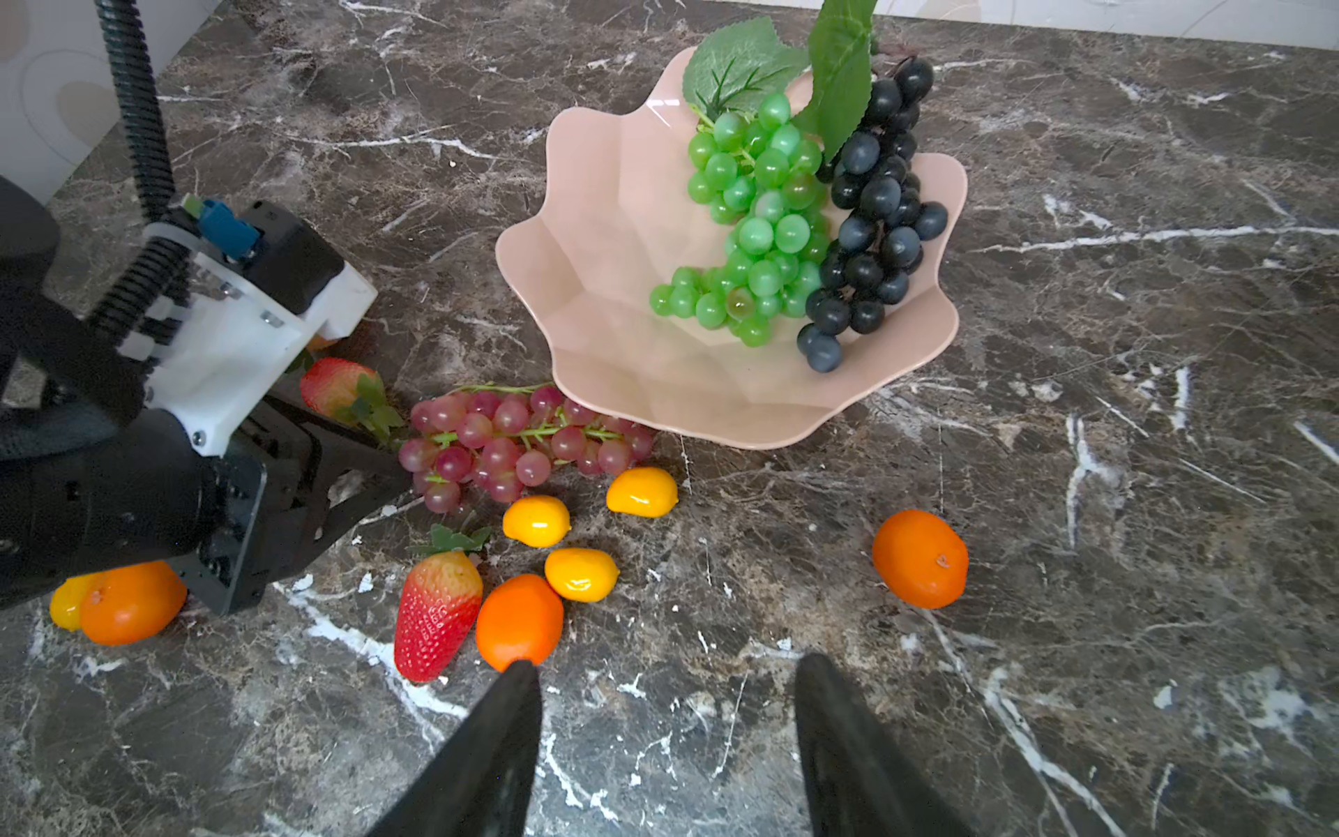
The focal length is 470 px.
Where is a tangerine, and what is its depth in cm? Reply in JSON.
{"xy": [918, 545], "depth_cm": 22.4}
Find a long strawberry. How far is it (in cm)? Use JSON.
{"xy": [443, 585], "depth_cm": 23.7}
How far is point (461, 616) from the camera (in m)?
0.238
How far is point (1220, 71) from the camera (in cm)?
34.7
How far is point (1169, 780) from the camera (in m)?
0.209
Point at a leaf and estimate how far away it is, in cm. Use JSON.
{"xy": [741, 65], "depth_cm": 26.8}
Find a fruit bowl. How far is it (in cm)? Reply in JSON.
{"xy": [616, 228], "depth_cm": 31.5}
